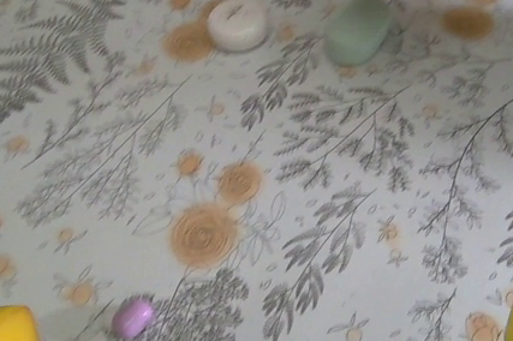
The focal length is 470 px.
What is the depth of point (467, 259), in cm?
26.1
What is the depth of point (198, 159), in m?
0.318
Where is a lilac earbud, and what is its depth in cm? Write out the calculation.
Position in the image: (132, 317)
Opposite edges: (120, 305), (143, 328)
Size in pixels = √((143 − 120)² + (328 − 305)²) = 33 px
Real size ≈ 1.8 cm
Distance = focal length × real size / size in pixels = 470 × 1.8 / 33 = 25.6 cm
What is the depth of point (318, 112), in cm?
33.0
